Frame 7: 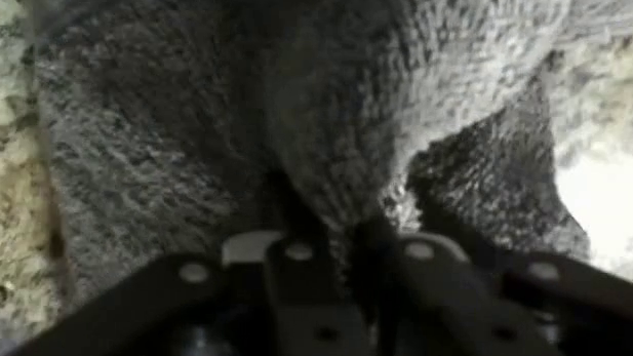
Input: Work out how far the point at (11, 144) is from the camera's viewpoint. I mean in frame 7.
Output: 29.5 centimetres.
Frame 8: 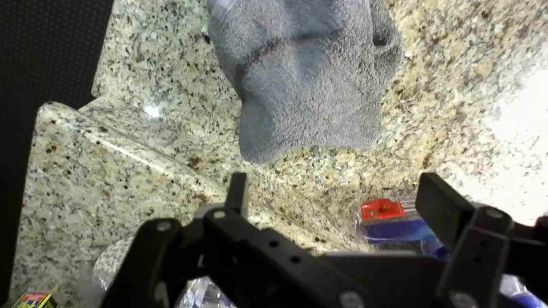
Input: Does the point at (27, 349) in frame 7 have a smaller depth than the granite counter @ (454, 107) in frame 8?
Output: Yes.
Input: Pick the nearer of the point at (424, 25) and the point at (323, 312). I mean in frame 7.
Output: The point at (323, 312).
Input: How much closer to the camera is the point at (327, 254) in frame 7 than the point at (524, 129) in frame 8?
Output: 32.3 centimetres.
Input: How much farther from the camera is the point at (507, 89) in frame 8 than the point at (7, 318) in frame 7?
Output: 8.2 centimetres.
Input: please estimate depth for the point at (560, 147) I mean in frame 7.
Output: 29.6 centimetres.
